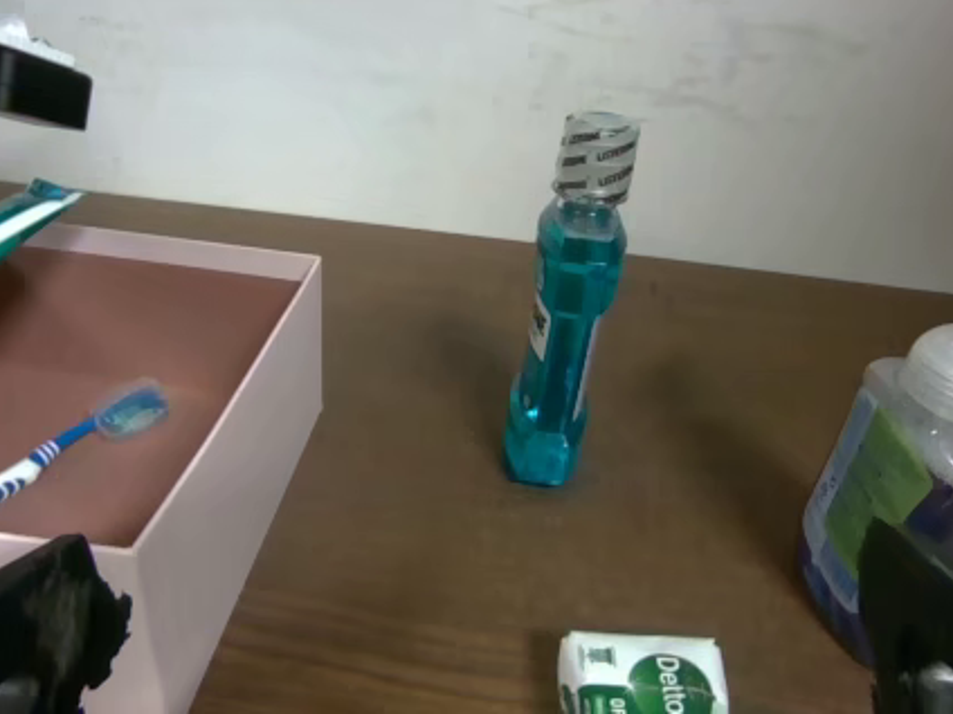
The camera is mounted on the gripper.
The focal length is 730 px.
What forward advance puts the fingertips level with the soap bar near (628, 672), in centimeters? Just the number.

9.7

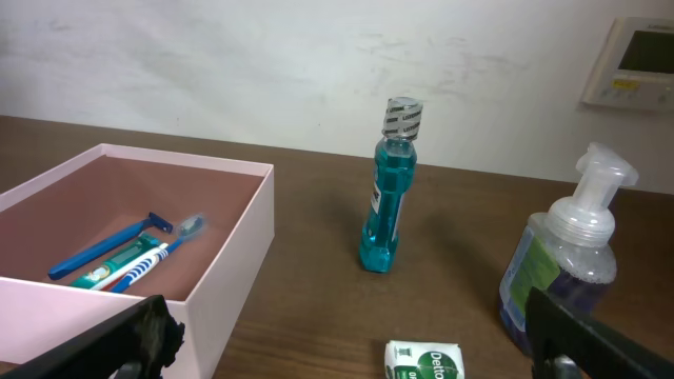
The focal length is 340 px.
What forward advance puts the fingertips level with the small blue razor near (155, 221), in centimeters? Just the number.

26.5

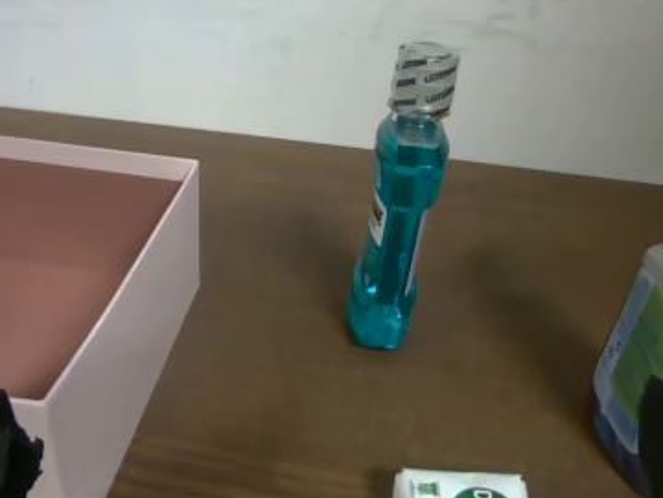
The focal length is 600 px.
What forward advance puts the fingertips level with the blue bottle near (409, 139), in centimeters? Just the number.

21.4

